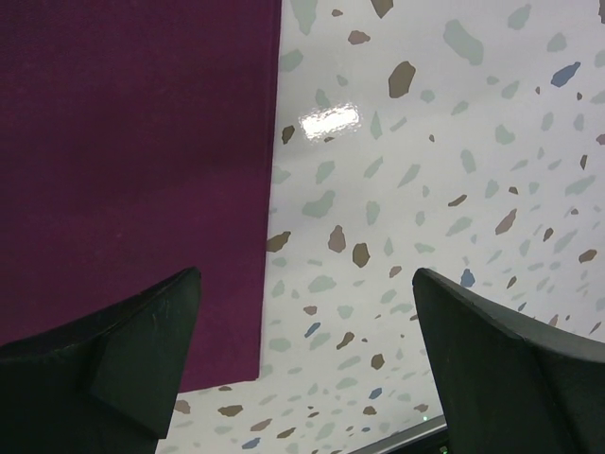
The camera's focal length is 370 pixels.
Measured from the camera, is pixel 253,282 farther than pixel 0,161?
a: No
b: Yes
b
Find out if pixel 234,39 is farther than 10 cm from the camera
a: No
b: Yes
b
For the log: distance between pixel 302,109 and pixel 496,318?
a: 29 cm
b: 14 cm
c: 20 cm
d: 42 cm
b
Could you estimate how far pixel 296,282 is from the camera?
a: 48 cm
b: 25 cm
b
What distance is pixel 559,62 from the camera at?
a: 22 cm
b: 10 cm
a
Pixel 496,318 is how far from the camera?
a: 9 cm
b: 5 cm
a
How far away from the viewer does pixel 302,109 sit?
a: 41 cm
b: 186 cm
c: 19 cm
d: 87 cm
c
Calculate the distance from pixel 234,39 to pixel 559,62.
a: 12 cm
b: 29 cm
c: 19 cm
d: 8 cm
c
